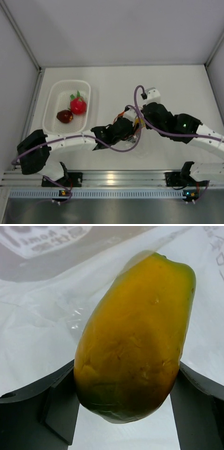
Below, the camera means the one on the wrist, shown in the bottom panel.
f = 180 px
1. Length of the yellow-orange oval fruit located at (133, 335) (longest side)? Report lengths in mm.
99 mm
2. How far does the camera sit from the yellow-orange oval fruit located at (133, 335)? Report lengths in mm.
91 mm
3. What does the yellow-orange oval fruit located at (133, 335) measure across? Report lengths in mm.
56 mm
